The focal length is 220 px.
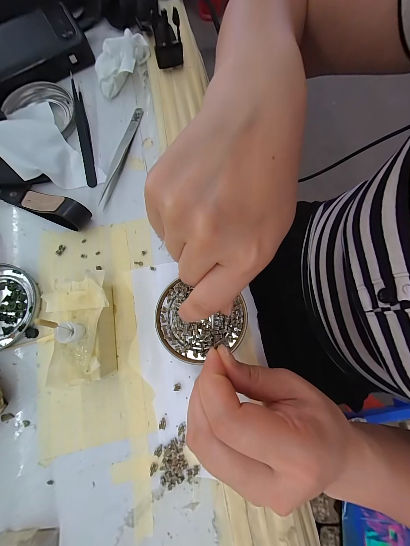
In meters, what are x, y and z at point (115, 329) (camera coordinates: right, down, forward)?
(-0.082, 0.052, 0.201)

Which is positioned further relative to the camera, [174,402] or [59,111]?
[59,111]

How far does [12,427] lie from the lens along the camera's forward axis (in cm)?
18.7

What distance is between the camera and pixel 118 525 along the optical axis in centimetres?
17.3

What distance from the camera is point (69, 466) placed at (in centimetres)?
18.1

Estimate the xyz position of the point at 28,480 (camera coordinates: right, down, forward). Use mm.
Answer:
(-144, 169, 179)

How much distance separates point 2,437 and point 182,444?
0.153 metres

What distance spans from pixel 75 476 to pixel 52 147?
0.309 metres

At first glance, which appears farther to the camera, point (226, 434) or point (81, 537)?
point (81, 537)

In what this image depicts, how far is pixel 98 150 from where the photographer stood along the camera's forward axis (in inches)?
9.49

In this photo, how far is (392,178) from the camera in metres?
0.172

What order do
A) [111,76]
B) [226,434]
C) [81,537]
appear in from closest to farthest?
[226,434], [81,537], [111,76]

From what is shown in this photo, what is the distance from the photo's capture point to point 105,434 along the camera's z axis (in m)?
0.186

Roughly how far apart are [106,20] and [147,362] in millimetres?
402

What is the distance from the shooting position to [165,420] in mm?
186

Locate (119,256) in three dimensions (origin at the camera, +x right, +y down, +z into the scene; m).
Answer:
(-0.084, -0.016, 0.217)

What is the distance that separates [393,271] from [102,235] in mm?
258

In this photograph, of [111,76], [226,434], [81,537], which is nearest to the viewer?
[226,434]

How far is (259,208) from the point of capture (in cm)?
9.6

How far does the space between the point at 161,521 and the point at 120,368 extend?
0.121 metres

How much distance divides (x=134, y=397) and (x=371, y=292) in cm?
22.6

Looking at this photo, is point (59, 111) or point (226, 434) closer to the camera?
point (226, 434)

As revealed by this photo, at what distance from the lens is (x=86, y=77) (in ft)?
0.846
